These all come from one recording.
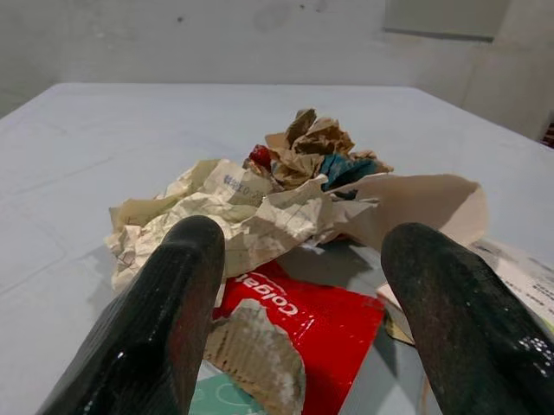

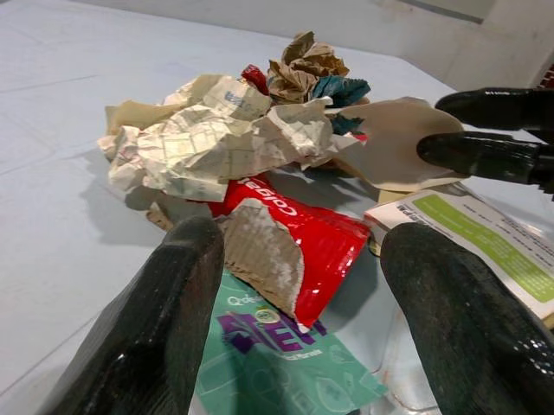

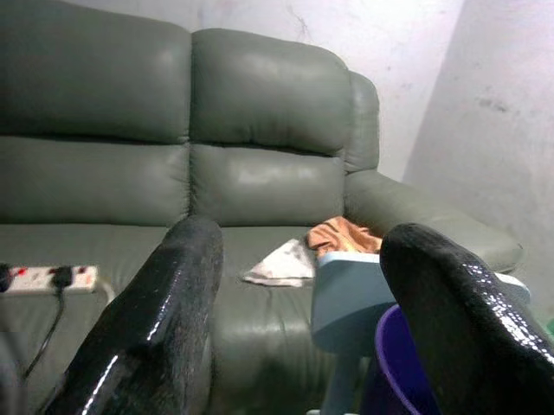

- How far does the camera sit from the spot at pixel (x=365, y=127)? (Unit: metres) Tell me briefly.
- Its depth is about 1.207m.
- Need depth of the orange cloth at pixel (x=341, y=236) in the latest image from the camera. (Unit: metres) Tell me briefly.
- Roughly 0.977m.
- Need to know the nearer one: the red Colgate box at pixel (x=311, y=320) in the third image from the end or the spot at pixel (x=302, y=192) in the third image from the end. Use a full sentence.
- The red Colgate box at pixel (x=311, y=320) in the third image from the end is closer.
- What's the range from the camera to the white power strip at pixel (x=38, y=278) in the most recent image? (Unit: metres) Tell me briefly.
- Estimated at 0.680m.
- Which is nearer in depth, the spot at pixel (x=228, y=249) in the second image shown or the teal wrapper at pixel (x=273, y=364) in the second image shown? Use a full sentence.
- The teal wrapper at pixel (x=273, y=364) in the second image shown is the nearer one.
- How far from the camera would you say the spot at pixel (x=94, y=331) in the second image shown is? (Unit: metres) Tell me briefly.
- 0.062m.
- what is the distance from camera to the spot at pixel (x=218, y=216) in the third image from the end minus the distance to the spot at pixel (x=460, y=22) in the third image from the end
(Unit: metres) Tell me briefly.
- Around -0.617m, I think.
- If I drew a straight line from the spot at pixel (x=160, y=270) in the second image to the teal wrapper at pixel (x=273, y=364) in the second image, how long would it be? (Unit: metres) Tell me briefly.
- roughly 0.072m
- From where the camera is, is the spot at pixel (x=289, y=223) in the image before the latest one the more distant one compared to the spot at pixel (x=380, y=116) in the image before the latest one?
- No
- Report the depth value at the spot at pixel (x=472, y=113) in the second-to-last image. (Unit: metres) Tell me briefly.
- Maybe 0.232m.
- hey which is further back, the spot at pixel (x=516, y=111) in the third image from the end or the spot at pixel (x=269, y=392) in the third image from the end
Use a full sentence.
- My answer is the spot at pixel (x=516, y=111) in the third image from the end.
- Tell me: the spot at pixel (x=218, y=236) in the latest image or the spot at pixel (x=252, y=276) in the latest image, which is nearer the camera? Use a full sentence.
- The spot at pixel (x=218, y=236) in the latest image sits closer.
